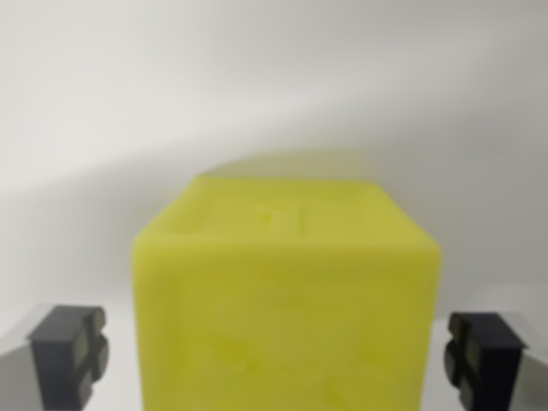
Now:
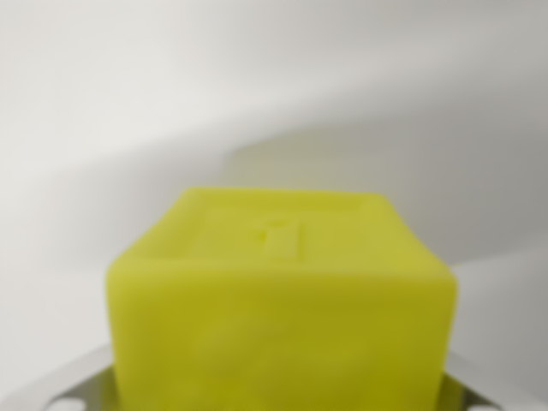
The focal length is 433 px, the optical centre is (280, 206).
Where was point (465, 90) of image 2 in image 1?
[505, 90]
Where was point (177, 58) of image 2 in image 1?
[153, 51]
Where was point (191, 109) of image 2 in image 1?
[170, 113]
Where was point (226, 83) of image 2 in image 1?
[213, 82]
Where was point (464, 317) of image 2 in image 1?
hidden
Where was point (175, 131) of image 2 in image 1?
[151, 140]
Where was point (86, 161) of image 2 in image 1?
[43, 176]
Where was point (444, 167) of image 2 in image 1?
[478, 183]
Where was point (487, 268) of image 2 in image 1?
[526, 303]
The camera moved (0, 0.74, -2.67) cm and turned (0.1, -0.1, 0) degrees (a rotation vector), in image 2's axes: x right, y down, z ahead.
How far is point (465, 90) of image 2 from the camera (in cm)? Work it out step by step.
Same point in image 1: (505, 90)
Lens distortion: small
Without the rotation = (505, 90) rotated by (-0.1, 0.1, 0) degrees = (506, 91)
Parallax in x = 506 - 465 = 41 px
Pixels from centre = 506 - 280 = 226 px
Depth = (focal length * move right - pixels from centre * move ahead) / parallax = (433 * 0 - 226 * (-2.67)) / 41 = (0 - (-603.42)) / 41 = 603.42 / 41 = 14.7 cm
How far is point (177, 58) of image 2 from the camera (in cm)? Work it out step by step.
Same point in image 1: (153, 51)
Lens distortion: small
Without the rotation = (153, 51) rotated by (-0.1, 0.1, 0) degrees = (154, 52)
Parallax in x = 154 - 177 = -23 px
Pixels from centre = 154 - 280 = -126 px
Depth = (focal length * move right - pixels from centre * move ahead) / parallax = (433 * 0 - (-126) * (-2.67)) / (-23) = (0 - 336.42) / (-23) = -336.42 / (-23) = 14.6 cm
